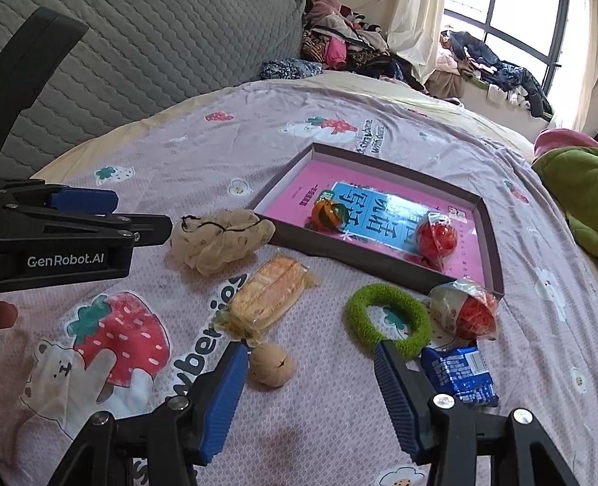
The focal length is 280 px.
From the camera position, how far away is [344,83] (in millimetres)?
1155

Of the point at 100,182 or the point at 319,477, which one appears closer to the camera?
the point at 319,477

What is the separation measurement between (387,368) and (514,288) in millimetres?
313

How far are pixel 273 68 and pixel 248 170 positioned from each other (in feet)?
3.410

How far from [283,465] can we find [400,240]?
27.7 cm

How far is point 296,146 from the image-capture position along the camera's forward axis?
1.657 ft

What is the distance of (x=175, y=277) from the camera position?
0.256 metres

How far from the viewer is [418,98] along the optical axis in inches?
47.02

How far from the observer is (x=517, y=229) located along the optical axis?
389mm

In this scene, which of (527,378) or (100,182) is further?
(100,182)

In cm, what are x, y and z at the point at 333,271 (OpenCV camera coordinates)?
(3.5, 2.9, 28.4)

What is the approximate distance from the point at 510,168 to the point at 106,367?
0.904 m

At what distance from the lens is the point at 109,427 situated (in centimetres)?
5.4

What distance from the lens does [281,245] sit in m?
0.309

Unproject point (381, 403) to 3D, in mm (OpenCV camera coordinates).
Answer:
(59, 115, 174)

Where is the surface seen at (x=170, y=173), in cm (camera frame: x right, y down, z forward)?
(-20.2, -11.4, 40.5)

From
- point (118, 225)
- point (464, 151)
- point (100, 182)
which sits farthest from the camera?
point (464, 151)

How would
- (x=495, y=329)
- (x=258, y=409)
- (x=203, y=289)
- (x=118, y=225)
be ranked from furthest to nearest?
1. (x=203, y=289)
2. (x=495, y=329)
3. (x=258, y=409)
4. (x=118, y=225)

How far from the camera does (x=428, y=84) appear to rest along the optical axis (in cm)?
205.7

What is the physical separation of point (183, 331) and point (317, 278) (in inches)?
5.25

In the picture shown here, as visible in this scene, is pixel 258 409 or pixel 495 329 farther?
pixel 495 329

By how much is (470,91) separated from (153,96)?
8.668ft

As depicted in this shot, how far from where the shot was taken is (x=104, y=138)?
21.08 inches
